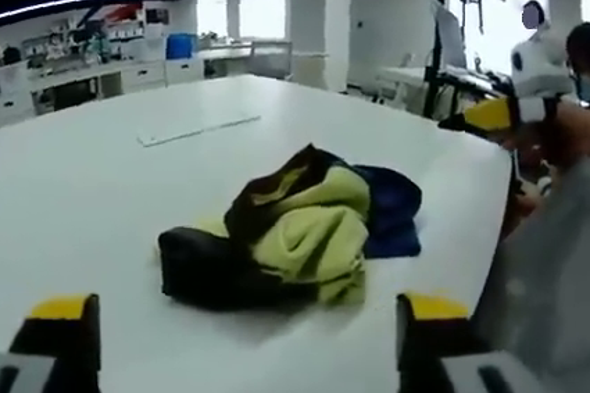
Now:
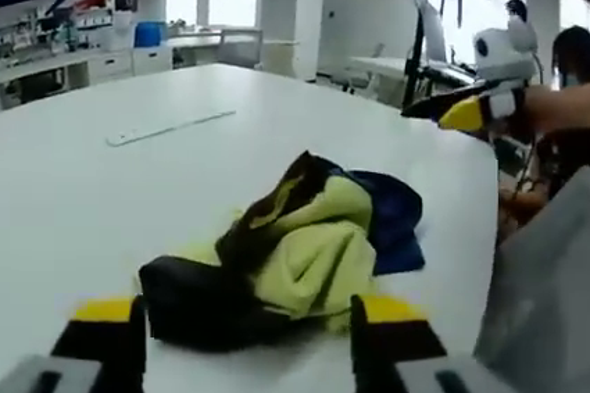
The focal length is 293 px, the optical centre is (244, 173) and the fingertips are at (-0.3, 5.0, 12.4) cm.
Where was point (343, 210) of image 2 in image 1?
[341, 195]
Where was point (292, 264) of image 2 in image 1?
[288, 236]
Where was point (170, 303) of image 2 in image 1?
[180, 262]
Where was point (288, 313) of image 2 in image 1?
[280, 274]
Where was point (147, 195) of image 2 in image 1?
[173, 186]
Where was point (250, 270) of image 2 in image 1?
[252, 240]
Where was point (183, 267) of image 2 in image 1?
[197, 236]
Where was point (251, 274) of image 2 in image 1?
[252, 242]
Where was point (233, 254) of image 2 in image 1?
[237, 226]
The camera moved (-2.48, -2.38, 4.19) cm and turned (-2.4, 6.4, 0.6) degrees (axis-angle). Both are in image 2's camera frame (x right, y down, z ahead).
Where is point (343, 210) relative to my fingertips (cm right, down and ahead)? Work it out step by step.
Same point in image 1: (341, 195)
Lens distortion: small
Without the rotation = (341, 195) rotated by (2.4, -6.4, -0.6) degrees = (306, 181)
Disparity in x = 306 - 343 = -37 px
Pixels from centre = 306 - 244 = 62 px
Depth = (focal length * move right - pixels from centre * move ahead) / disparity = (293 * (-2.48) - 62 * 4.19) / (-37) = (-726.64 - 259.78) / (-37) = -986.42 / (-37) = 26.7 cm
Right of the camera ~ 9.5 cm
Down from the camera ~ 3.5 cm
From the fingertips = (right, down, depth) - fingertips = (9.5, 3.5, 26.7) - (-0.3, 5.0, 12.4) = (9.8, -1.5, 14.3) cm
Between the fingers? no
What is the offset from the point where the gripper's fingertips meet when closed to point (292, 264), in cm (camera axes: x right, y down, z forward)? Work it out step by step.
Same point in image 1: (288, 236)
Lens distortion: small
Without the rotation = (288, 236) rotated by (2.4, -6.4, -0.6) degrees = (255, 222)
Disparity in y = 222 - 264 = -42 px
Pixels from centre = 222 - 173 = 49 px
Depth = (focal length * move down - pixels from centre * move ahead) / disparity = (293 * (-2.38) - 49 * 4.19) / (-42) = (-697.34 - 205.31) / (-42) = -902.65 / (-42) = 21.5 cm
Right of the camera ~ 3.7 cm
Down from the camera ~ 7.0 cm
From the fingertips = (right, down, depth) - fingertips = (3.7, 7.0, 21.5) - (-0.3, 5.0, 12.4) = (4.0, 2.0, 9.1) cm
Between the fingers? no
